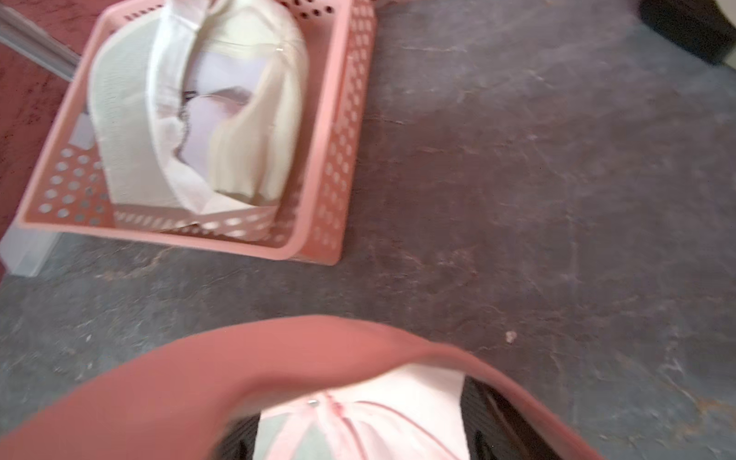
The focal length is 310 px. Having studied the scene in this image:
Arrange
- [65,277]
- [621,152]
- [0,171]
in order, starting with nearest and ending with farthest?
[621,152] < [65,277] < [0,171]

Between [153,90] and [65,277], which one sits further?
[65,277]

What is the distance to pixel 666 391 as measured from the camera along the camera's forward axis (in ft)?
0.58

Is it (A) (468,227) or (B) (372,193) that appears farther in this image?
(B) (372,193)

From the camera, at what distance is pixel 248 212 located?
0.25 meters

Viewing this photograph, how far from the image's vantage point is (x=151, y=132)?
11.37 inches

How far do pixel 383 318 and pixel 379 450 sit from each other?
0.08 m

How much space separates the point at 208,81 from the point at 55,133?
18.2 cm

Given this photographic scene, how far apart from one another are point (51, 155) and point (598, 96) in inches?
19.93

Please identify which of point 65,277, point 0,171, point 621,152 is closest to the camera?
point 621,152

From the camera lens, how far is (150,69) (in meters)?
0.27

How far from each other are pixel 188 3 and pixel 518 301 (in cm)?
34.8

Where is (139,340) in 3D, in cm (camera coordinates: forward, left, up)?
(31.2, 23.5, -10.5)

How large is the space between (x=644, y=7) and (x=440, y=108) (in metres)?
0.15

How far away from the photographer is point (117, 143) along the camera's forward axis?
298 millimetres

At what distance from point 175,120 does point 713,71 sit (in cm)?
41.4

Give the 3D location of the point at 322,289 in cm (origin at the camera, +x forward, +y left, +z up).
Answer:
(25.8, 3.8, -4.6)

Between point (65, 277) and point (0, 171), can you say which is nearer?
point (65, 277)

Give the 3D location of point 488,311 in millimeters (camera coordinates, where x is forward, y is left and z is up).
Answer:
(215, -81, -51)

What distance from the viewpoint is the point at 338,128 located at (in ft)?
0.74

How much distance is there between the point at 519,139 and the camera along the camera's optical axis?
236 millimetres

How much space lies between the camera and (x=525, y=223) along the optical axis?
22.1 centimetres

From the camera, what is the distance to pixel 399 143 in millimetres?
268
